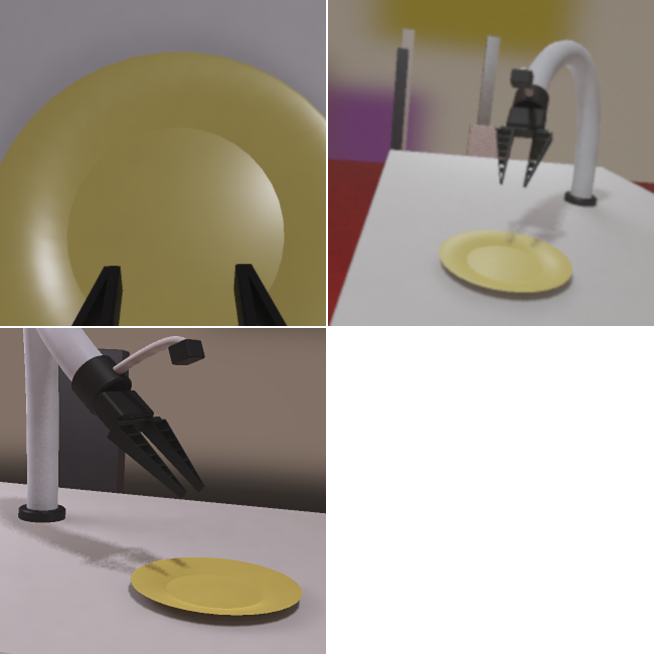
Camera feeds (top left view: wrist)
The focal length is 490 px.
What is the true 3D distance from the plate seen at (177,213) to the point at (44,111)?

~10.3 centimetres

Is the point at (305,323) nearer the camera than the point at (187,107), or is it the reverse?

the point at (305,323)

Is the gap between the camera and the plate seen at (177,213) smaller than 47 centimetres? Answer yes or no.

yes

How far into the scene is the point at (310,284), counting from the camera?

~26.7 centimetres

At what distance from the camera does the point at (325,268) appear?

~26.8 centimetres

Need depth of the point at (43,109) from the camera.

~30.7 centimetres

